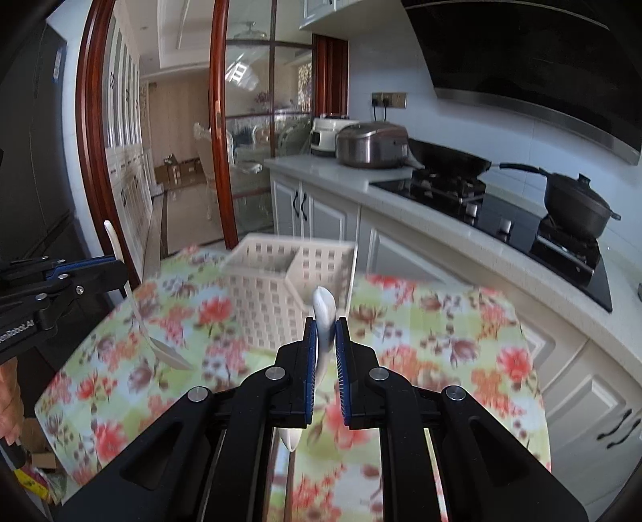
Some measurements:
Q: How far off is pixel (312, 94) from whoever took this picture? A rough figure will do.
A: 134 cm
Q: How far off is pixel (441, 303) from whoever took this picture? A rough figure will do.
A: 42 cm
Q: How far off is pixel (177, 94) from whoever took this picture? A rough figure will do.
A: 372 cm
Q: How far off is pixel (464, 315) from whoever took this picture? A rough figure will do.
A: 39 cm
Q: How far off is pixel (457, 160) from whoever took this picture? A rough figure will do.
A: 60 cm
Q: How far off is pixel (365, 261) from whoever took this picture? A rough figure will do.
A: 83 cm
